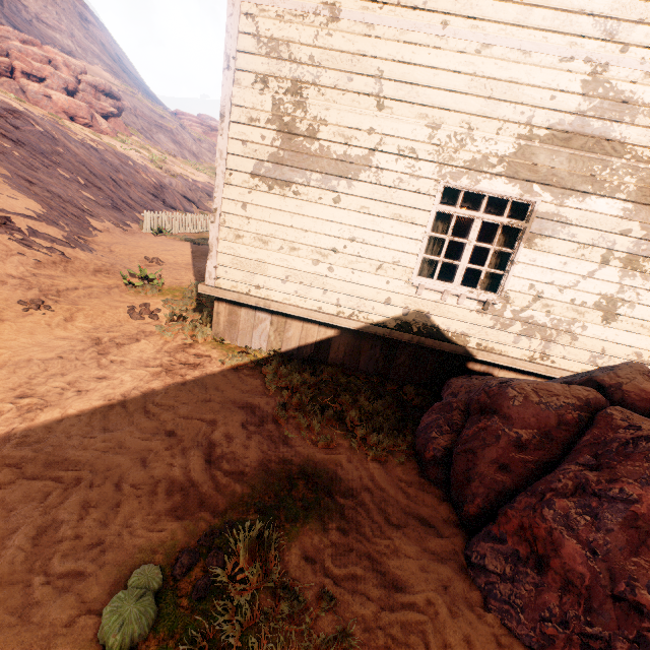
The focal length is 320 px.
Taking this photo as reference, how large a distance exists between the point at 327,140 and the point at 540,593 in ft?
17.8

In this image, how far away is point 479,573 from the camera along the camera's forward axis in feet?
9.02

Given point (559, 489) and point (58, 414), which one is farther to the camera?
point (58, 414)

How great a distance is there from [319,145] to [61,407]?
470cm

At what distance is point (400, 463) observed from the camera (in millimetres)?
3918

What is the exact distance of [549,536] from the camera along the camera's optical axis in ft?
8.12

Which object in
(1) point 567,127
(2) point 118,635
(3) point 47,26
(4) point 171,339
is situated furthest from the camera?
(3) point 47,26

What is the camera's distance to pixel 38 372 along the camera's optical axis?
414 cm

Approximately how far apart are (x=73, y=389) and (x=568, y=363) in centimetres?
708

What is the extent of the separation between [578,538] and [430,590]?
1171 millimetres

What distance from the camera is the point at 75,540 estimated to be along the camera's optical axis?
2.42 meters

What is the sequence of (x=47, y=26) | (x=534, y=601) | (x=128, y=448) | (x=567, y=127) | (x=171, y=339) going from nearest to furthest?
1. (x=534, y=601)
2. (x=128, y=448)
3. (x=567, y=127)
4. (x=171, y=339)
5. (x=47, y=26)

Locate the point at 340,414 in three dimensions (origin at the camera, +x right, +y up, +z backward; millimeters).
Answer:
(219, -1248, -4512)

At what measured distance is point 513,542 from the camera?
273cm

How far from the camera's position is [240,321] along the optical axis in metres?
5.88

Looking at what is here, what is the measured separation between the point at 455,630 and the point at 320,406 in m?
2.69

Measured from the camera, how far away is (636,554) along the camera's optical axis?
7.27 feet

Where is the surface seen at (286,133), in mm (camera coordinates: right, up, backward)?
(-556, 2796, -4746)

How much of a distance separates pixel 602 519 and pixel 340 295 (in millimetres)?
3970

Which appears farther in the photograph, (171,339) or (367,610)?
(171,339)

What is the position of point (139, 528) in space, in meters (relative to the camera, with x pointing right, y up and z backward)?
(-1.48, -1.63, -2.60)

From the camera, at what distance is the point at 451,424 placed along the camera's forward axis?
3980mm

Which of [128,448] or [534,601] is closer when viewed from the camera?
[534,601]
